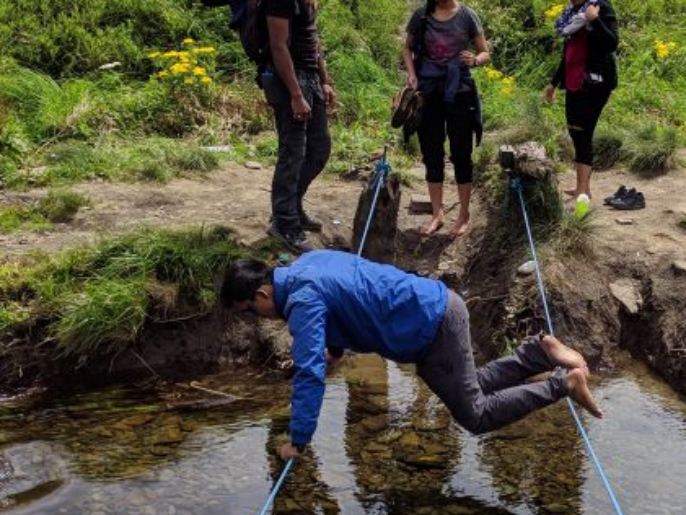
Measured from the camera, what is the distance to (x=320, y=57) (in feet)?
30.0

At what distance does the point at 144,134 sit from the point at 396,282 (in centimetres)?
780

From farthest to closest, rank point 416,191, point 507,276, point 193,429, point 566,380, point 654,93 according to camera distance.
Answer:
point 654,93, point 416,191, point 507,276, point 193,429, point 566,380

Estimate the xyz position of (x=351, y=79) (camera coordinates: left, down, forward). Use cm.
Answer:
(-16, -286, 1522)

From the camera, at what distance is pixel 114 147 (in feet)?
40.9

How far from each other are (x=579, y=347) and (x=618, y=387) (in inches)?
22.7

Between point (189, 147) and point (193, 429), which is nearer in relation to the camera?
point (193, 429)

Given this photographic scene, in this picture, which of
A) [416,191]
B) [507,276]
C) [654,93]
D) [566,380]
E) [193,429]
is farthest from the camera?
[654,93]

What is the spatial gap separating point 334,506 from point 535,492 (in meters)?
1.42

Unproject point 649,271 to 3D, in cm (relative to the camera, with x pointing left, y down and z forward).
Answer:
(-308, 15, 928)

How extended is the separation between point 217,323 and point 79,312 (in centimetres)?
119

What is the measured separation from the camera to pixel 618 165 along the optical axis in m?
12.3

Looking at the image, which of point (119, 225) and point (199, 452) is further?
point (119, 225)

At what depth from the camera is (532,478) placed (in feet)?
23.0

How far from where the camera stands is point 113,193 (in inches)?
446

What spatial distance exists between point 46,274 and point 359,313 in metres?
3.87

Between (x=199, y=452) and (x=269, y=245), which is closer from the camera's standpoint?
(x=199, y=452)

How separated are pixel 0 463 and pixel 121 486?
984 millimetres

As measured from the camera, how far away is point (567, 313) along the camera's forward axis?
29.2 feet

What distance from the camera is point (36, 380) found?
8.79 m

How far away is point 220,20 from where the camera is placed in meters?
16.4

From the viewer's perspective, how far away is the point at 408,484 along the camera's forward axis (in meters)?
7.02

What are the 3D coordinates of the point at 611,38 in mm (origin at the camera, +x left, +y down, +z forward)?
(-2919, -2385, 9932)
